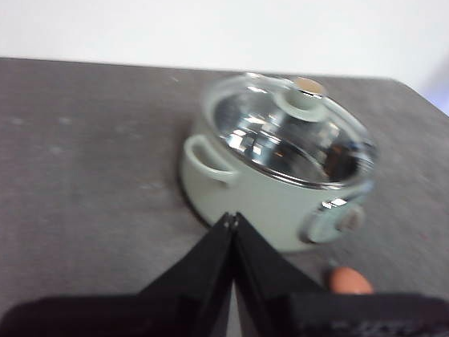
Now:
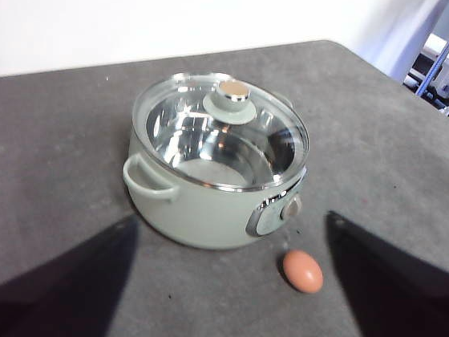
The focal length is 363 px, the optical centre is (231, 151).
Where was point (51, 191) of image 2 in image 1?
[107, 166]
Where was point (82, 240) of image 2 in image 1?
[129, 216]
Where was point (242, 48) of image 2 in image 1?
[305, 73]
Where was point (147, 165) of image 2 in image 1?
[210, 147]
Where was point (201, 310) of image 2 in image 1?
hidden
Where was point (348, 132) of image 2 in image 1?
[409, 167]
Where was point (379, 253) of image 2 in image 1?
on the gripper
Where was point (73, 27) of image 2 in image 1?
[151, 26]
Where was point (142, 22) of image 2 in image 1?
[215, 31]
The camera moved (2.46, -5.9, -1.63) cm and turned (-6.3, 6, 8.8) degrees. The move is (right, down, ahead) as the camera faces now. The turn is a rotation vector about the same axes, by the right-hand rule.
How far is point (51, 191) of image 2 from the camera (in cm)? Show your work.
In image 1: (107, 166)
Lens distortion: small
With the camera's turn undone = (107, 166) rotated by (6.3, -6, -8.8) degrees = (64, 149)
Parallax in y = 149 − 191 = -42 px
Pixels from centre = 149 − 151 = -2 px
Depth = (focal length × move down − pixels from centre × move ahead) / parallax = (363 × (-5.9) − (-2) × (-1.63)) / (-42) = (-2141.7 − 3.26) / (-42) = -2144.96 / (-42) = 51.1 cm
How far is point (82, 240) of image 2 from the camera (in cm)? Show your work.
In image 1: (129, 216)
Lens distortion: small
With the camera's turn undone = (129, 216) rotated by (6.3, -6, -8.8) degrees = (97, 195)
Parallax in y = 195 − 240 = -45 px
Pixels from centre = 195 − 151 = 44 px
Depth = (focal length × move down − pixels from centre × move ahead) / parallax = (363 × (-5.9) − 44 × (-1.63)) / (-45) = (-2141.7 − (-71.72)) / (-45) = -2069.98 / (-45) = 46.0 cm
